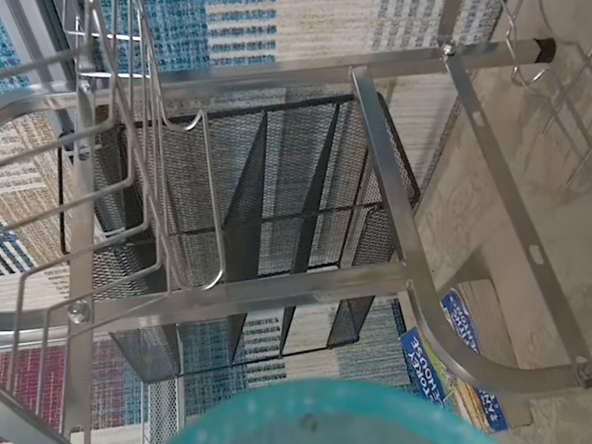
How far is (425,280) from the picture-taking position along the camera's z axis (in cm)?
28.1

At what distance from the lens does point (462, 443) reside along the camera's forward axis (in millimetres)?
66

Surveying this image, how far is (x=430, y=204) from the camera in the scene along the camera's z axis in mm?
641

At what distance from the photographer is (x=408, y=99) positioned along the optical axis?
569 mm

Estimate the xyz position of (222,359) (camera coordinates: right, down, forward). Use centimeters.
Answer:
(-11.3, 20.0, 79.5)

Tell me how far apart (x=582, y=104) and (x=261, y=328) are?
0.58 metres

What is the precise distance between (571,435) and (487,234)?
0.18m

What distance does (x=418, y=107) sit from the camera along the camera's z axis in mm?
579

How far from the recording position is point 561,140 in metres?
0.39

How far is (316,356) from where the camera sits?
0.82 m

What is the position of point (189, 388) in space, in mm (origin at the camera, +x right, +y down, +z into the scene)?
(-162, 238, 782)

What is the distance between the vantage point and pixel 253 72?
0.48 m

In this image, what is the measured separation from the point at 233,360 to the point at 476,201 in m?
0.45

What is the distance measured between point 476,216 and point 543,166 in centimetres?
12.2

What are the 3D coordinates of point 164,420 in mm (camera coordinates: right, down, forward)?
(-190, 270, 741)

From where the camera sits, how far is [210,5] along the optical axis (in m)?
0.46
